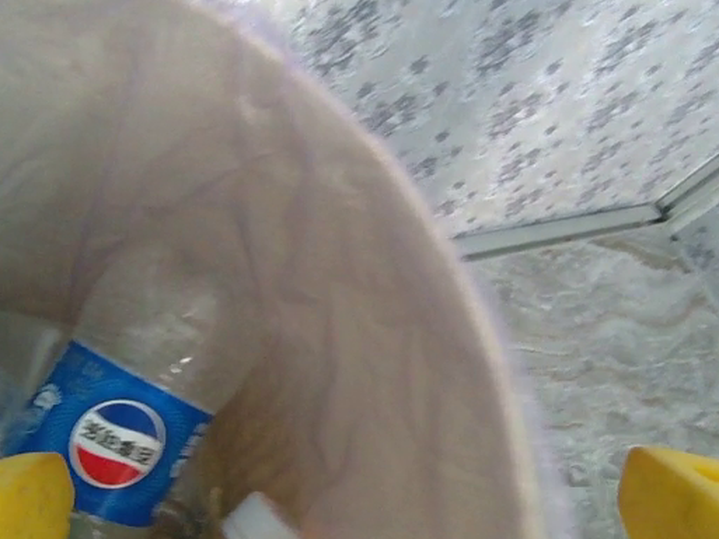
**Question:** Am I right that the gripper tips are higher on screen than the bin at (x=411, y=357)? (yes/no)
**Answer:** No.

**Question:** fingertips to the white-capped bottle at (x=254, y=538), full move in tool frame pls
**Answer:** Go 30 millimeters to the left, 94 millimeters down and 64 millimeters forward.

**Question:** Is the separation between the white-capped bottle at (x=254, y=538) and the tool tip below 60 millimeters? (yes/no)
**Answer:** No

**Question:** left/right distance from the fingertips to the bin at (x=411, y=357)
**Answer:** That's 19 millimeters to the right.

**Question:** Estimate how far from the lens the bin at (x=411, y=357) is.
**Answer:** Depth: 147 millimeters.

